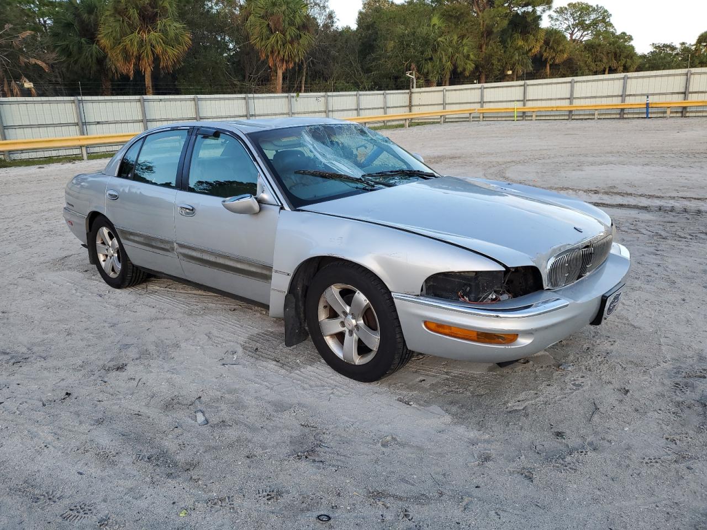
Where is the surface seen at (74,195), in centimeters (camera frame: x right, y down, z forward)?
(-275, -68, 584)

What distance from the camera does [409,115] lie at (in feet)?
95.1

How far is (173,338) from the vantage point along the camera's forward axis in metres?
4.43

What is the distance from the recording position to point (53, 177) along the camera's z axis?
584 inches

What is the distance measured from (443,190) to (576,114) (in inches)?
1185

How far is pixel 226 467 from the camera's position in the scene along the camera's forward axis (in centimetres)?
286

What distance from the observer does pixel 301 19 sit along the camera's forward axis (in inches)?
1294

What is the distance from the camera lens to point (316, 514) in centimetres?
253

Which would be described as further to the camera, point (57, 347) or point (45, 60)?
point (45, 60)

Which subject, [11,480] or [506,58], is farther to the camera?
[506,58]

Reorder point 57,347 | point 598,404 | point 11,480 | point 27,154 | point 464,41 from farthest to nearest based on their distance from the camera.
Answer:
point 464,41, point 27,154, point 57,347, point 598,404, point 11,480

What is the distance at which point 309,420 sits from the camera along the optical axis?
10.7 ft

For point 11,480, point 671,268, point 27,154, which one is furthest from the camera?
point 27,154

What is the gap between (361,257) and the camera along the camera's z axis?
11.1 ft

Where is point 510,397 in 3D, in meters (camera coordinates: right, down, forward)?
(0.91, 0.77, 3.45)

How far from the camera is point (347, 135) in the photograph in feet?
15.5

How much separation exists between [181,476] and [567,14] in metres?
63.0

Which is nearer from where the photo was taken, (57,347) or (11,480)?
(11,480)

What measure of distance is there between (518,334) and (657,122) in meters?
25.4

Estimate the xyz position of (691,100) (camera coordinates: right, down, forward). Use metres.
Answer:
(15.92, -7.73, 27.95)

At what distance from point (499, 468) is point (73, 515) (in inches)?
75.3

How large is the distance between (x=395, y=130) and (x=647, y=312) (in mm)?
24035

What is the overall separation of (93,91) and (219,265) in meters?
32.2
